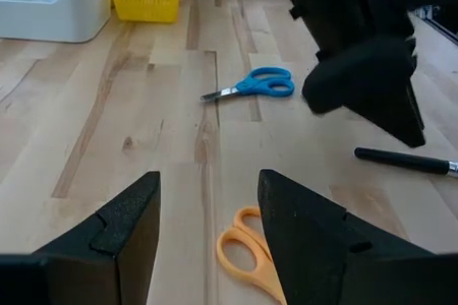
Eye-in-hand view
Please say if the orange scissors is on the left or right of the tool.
right
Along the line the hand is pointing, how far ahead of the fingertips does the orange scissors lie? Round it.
about 6 cm
